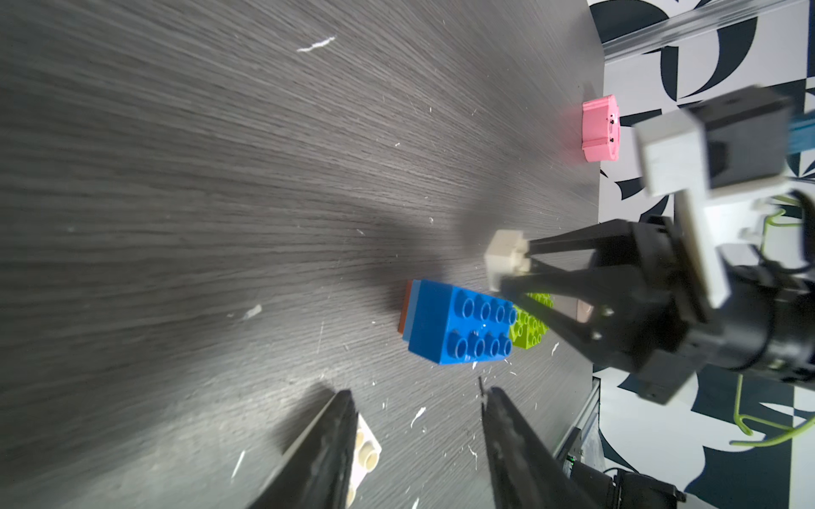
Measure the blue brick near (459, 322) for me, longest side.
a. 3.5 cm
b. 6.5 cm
b.
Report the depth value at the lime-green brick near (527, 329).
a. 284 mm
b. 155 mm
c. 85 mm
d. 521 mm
a.
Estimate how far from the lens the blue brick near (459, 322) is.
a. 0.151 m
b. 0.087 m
a.
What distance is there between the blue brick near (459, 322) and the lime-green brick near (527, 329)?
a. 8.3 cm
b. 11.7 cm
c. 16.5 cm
c.
